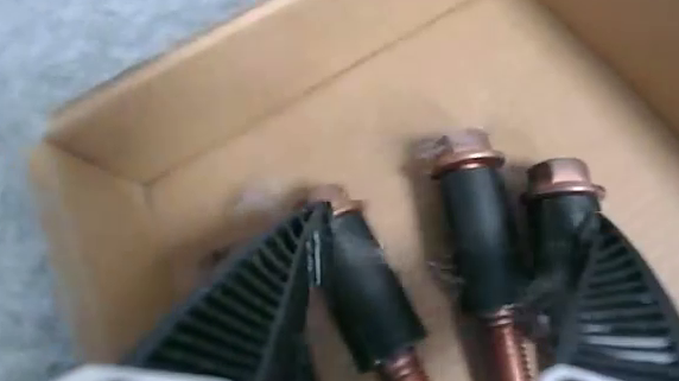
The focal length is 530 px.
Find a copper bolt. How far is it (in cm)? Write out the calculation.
Pixel: (552, 176)
Edges: (529, 177), (590, 178)
Size in the image = sqrt((590 - 529)^2 + (178 - 177)^2) = 61 px
Physical size: about 1.5 cm
Distance = focal length * physical size / size in the image = 530 * 1.5 / 61 = 13.0 cm
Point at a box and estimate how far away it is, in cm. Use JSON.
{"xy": [524, 16], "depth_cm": 17.5}
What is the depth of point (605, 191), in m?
0.147
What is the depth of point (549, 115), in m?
0.159
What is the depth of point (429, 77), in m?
0.168
